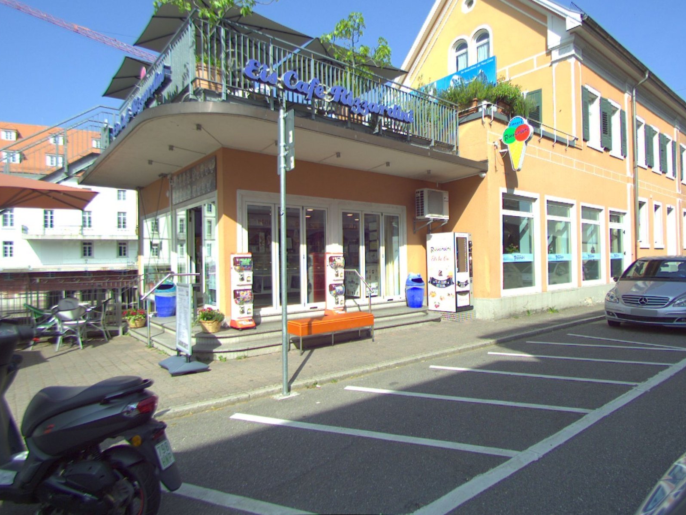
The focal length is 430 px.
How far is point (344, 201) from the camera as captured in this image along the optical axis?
913cm

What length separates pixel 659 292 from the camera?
8.70m

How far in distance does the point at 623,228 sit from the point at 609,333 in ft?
31.7

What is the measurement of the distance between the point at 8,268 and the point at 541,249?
177ft

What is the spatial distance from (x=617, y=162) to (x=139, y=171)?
15.7 metres

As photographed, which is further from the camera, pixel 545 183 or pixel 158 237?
pixel 545 183

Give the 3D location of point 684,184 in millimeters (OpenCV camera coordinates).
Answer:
(17012, -3498, 21066)

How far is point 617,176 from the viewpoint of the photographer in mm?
15346

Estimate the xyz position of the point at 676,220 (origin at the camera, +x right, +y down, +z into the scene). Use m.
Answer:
(16.01, -1.68, 20.33)

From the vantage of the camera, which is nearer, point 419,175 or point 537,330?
point 537,330

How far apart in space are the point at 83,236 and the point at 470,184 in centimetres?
5056

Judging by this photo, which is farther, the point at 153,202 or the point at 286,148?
the point at 153,202

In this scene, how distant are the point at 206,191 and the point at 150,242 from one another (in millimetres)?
3618

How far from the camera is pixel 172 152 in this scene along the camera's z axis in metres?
8.06

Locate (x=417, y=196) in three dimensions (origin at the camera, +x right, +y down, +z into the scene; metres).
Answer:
(1.83, -1.44, 10.42)

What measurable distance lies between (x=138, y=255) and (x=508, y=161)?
10.2 metres

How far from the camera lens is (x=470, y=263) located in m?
10.3

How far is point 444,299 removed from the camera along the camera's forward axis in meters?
10.2

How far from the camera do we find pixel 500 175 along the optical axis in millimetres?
10405

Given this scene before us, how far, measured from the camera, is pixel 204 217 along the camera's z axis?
26.7ft

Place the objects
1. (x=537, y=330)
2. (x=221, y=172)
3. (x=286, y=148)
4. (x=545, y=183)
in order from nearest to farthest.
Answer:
(x=286, y=148) → (x=221, y=172) → (x=537, y=330) → (x=545, y=183)

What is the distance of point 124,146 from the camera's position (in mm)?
7777

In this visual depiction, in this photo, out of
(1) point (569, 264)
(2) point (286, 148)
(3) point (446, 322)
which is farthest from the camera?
(1) point (569, 264)
